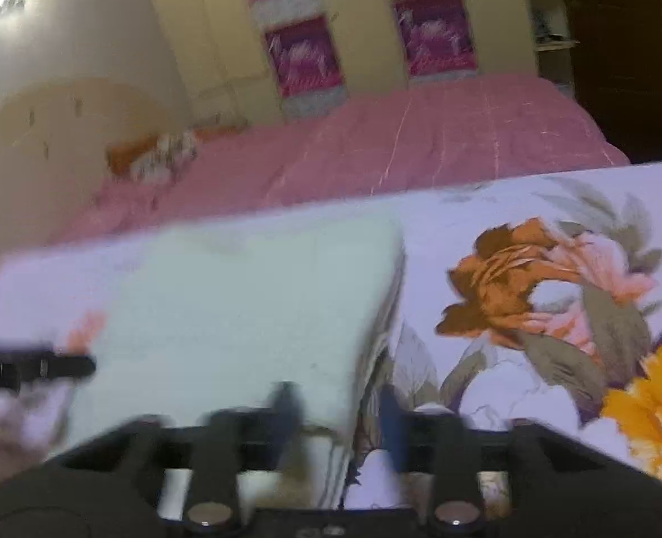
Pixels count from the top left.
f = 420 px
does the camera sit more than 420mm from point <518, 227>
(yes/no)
no
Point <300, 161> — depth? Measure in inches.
Approximately 48.7in.
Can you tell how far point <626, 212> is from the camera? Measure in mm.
Depth: 240mm.
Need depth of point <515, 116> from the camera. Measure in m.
1.144m or so.
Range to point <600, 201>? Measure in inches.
10.1in.
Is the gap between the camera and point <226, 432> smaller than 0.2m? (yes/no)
yes
